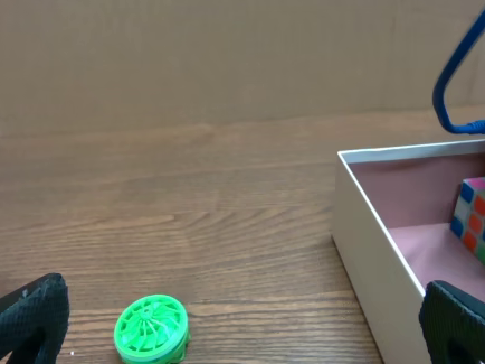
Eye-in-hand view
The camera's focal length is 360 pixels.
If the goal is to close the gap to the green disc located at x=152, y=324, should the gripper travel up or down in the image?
down
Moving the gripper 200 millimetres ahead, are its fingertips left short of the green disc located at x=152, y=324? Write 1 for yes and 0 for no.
0
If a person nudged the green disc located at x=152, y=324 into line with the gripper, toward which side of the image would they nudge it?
right
